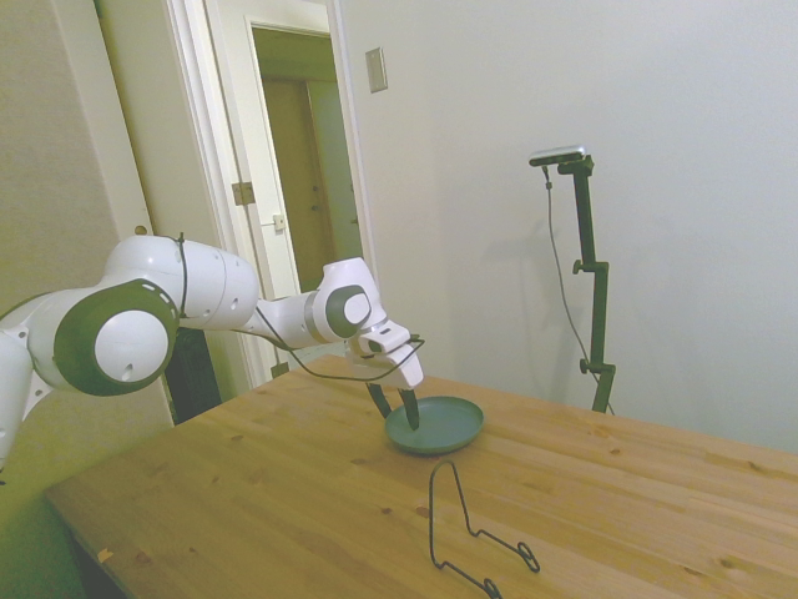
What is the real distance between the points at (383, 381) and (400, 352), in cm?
9.4
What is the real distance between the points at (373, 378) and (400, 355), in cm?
12.0
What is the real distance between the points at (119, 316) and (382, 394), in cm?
61.7
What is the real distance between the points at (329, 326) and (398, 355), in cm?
14.1
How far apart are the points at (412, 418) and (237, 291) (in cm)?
45.2
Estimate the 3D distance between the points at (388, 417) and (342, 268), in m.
0.34
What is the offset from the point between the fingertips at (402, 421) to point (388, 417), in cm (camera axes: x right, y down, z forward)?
-2.8, -0.1, 2.9
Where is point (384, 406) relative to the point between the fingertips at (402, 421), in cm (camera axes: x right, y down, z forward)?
-3.5, -2.5, 2.4
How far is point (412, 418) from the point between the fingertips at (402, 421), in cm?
5.5
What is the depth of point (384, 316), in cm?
91.4
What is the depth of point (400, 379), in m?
0.88
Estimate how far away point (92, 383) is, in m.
0.44
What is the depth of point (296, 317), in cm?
82.7
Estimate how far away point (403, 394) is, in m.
0.91
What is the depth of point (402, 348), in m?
0.88
